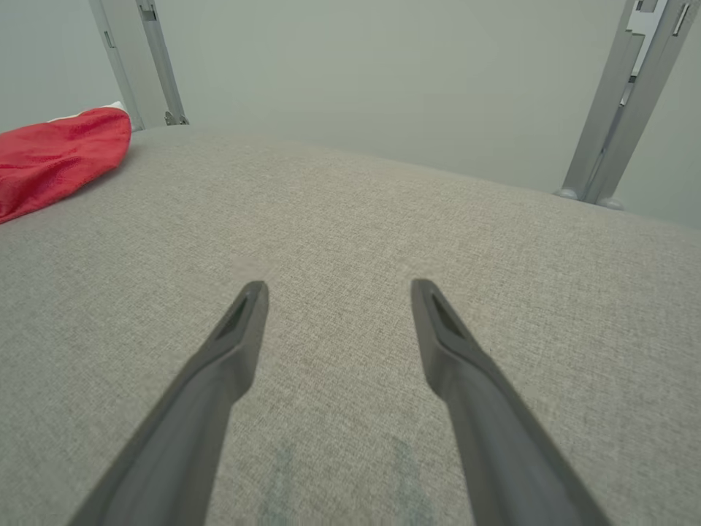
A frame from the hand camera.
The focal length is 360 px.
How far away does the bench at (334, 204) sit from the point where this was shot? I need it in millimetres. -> I'd estimate 298 mm.
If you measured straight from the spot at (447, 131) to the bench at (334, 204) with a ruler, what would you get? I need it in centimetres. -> My estimate is 43 cm.
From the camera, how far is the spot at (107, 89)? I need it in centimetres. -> Roughly 82 cm from the viewpoint.
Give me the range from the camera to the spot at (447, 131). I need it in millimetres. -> The spot at (447, 131) sits about 639 mm away.
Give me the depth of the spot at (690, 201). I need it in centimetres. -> Depth: 52 cm.
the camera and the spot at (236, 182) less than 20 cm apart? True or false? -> false
